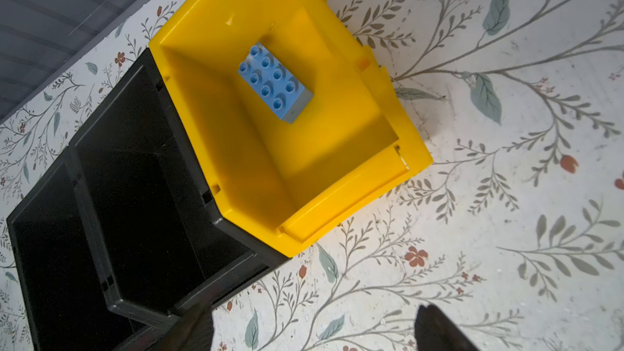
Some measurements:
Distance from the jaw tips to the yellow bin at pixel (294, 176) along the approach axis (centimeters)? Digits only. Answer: 15.0
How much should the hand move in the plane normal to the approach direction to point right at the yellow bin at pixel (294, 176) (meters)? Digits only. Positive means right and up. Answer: [-0.022, -0.034]
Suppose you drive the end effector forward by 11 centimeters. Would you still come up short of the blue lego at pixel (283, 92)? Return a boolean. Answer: true
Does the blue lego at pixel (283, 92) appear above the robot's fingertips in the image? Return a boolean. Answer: true
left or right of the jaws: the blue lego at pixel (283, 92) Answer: left
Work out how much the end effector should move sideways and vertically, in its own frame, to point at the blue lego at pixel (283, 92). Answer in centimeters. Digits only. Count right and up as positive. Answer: [-3.0, 2.8]
